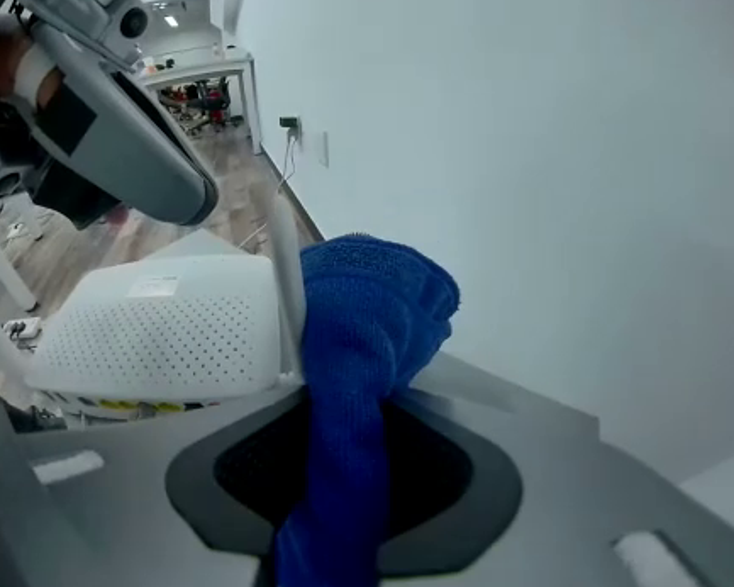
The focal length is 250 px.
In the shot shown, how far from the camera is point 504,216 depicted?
24.1 centimetres

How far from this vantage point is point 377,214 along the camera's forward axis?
47.9cm

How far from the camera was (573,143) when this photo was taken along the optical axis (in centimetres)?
15.2

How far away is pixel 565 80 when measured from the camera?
5.23 inches

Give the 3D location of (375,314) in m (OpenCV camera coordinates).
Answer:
(0.003, 0.008, 0.096)

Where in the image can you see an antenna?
(280, 282)

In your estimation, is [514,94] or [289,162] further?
[289,162]

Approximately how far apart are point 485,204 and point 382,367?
243 millimetres

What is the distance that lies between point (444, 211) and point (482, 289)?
11.2cm

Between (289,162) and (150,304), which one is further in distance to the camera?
(289,162)

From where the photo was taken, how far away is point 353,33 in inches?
13.32

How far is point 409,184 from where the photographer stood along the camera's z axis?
36.7 centimetres

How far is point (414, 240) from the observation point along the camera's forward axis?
399mm

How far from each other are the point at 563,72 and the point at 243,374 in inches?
12.17

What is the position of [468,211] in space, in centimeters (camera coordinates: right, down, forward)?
(12.2, -9.6, 28.4)

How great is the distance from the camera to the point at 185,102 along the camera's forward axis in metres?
2.348

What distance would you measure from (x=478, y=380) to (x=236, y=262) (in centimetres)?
20.4

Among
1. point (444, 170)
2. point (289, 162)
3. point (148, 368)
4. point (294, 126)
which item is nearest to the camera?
point (148, 368)
